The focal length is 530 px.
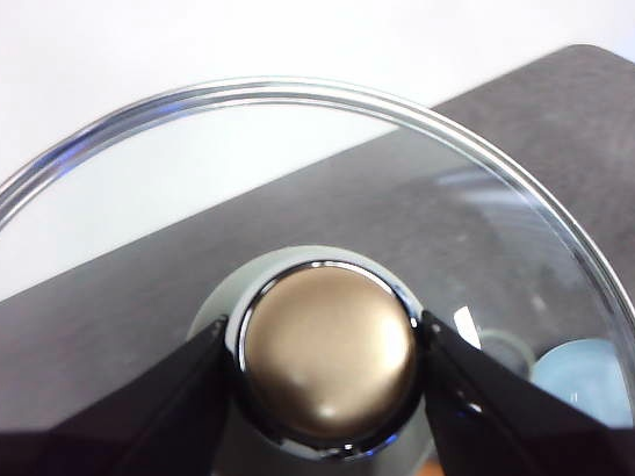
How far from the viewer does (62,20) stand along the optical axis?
1.929 feet

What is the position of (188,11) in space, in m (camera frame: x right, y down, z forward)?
(-0.159, -0.281, 0.650)

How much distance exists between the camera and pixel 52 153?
0.168 m

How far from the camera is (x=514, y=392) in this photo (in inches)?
3.54

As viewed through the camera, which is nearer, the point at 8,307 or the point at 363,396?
the point at 363,396

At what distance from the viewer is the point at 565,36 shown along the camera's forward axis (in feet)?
3.466

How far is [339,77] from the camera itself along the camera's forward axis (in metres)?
0.834

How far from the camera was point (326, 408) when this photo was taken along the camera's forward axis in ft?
0.327

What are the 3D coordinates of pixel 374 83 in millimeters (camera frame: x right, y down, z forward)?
(96, -261, 879)

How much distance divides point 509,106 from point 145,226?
670 mm

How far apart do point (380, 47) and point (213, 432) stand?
2.675ft

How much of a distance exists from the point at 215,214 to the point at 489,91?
22.38 inches

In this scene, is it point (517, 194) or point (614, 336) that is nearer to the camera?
point (614, 336)

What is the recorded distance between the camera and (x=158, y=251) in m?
0.797

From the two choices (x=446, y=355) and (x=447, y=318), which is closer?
(x=446, y=355)

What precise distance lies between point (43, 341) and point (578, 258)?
0.697 metres

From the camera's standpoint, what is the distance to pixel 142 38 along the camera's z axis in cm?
64.3
